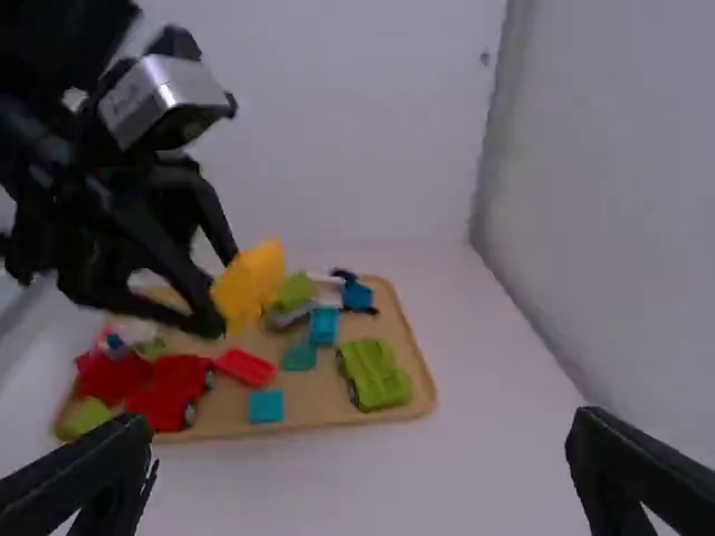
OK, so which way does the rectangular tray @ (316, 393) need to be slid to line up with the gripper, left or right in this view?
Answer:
Right.
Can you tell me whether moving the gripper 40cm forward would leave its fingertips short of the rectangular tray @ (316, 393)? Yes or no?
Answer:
No.
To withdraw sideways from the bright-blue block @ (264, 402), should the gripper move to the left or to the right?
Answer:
Right.
